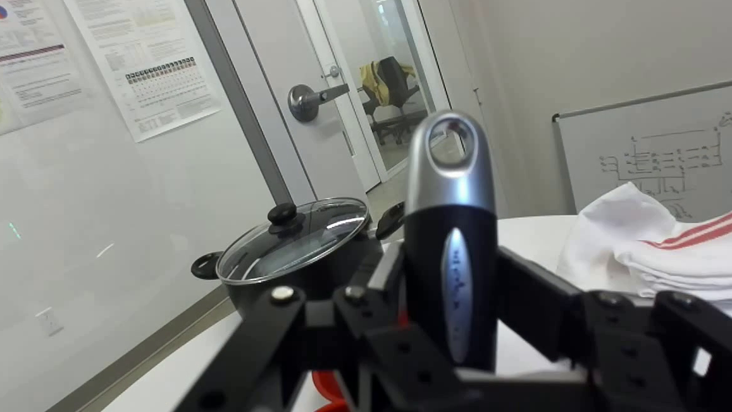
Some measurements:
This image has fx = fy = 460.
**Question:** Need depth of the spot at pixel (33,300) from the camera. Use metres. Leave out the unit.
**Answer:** 2.094

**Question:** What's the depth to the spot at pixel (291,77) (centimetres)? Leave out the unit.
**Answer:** 119.9

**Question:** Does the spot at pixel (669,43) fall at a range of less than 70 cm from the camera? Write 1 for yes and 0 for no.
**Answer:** 0

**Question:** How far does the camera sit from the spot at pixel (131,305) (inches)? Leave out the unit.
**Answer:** 94.8

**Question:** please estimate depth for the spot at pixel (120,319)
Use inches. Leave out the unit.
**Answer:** 92.9

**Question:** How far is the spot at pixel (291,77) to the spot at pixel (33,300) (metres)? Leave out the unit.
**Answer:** 1.775

